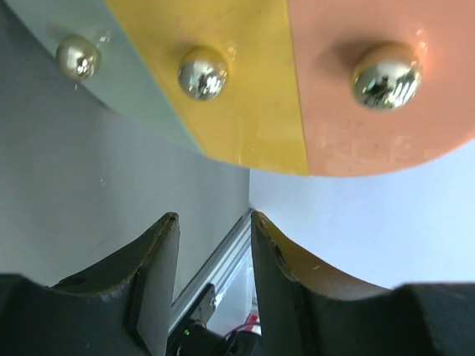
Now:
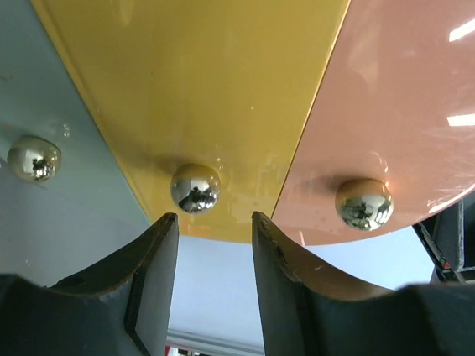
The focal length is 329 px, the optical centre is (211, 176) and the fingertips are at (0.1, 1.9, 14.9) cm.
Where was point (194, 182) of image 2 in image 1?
[197, 64]
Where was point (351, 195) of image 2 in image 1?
[365, 65]
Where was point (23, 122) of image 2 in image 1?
[68, 21]
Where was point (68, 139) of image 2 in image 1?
[107, 44]
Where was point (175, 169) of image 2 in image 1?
[183, 54]
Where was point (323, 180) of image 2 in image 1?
[336, 53]
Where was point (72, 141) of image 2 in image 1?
[110, 46]
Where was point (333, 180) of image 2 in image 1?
[348, 52]
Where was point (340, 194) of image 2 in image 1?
[354, 69]
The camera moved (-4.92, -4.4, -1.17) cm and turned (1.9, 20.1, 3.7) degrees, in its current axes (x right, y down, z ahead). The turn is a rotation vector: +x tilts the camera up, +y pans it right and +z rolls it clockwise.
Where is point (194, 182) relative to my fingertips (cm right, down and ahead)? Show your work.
Same point in image 1: (197, 64)
Lens distortion: small
With the camera's turn undone = (197, 64) rotated by (-1.9, -20.1, -3.7) degrees = (68, 72)
Shift in x = 68 - 194 = -126 px
Pixels from centre = 68 - 211 = -143 px
Depth = (focal length × move right - pixels from centre × move ahead) / shift = (329 × (-4.92) - (-143) × (-1.17)) / (-126) = (-1618.68 - 167.31) / (-126) = -1785.99 / (-126) = 14.2 cm
Right of the camera = (x - centre x) × depth / focal length = (194 - 211) × 14.2 / 329 = -0.7 cm
Down from the camera = (y - centre y) × depth / focal length = (182 - 176) × 14.2 / 329 = 0.3 cm
From the fingertips = (right, down, depth) - fingertips = (-0.7, 0.3, 14.2) - (0.1, 1.9, 14.9) = (-0.8, -1.6, -0.7) cm
Would closing now pinch that exact spot? maybe
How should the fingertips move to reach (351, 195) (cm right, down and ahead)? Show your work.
Same point in image 1: (365, 65)
Lens distortion: small
With the camera's turn undone = (365, 65) rotated by (-1.9, -20.1, -3.7) degrees = (233, 81)
Shift in x = 233 - 351 = -118 px
Pixels from centre = 233 - 211 = 22 px
Depth = (focal length × move right - pixels from centre × move ahead) / shift = (329 × (-4.92) - 22 × (-1.17)) / (-118) = (-1618.68 - (-25.74)) / (-118) = -1592.94 / (-118) = 13.5 cm
Right of the camera = (x - centre x) × depth / focal length = (351 - 211) × 13.5 / 329 = 5.7 cm
Down from the camera = (y - centre y) × depth / focal length = (195 - 176) × 13.5 / 329 = 0.8 cm
From the fingertips = (right, down, depth) - fingertips = (5.7, 0.8, 13.5) - (0.1, 1.9, 14.9) = (5.6, -1.1, -1.4) cm
Would closing now pinch that exact spot? no
